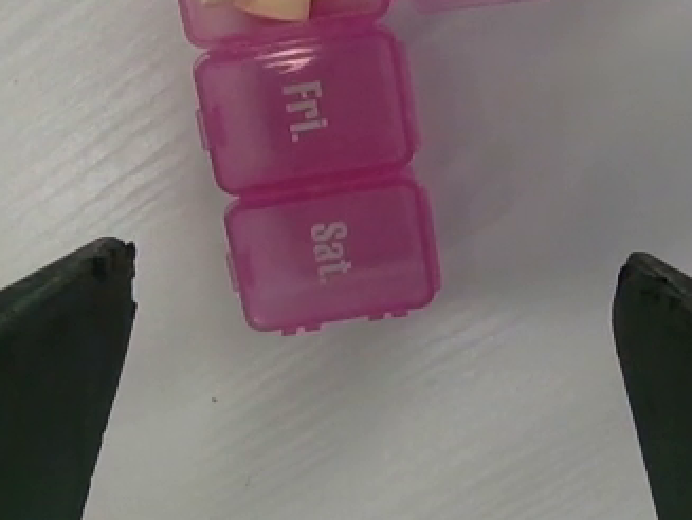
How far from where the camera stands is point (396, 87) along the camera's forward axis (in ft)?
0.499

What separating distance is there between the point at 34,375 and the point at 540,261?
11.1 cm

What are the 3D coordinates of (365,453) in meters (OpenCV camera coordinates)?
(0.005, 0.045, 0.201)

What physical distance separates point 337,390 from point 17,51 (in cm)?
10.2

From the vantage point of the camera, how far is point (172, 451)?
0.202 m

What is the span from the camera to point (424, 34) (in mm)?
169

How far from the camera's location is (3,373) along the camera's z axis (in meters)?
0.105

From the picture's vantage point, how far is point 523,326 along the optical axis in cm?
19.0

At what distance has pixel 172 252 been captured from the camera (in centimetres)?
18.5

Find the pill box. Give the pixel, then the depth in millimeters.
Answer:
(303, 104), 153 millimeters

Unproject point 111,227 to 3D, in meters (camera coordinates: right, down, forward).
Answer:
(-0.051, -0.007, 0.184)

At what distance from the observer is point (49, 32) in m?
0.170

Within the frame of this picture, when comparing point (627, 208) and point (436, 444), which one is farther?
point (436, 444)

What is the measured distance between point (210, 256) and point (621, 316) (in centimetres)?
8.8

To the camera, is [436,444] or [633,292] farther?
[436,444]

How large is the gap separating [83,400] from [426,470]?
96 mm

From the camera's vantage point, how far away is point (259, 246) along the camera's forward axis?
0.162 metres

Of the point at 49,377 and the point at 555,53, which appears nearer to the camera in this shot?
the point at 49,377
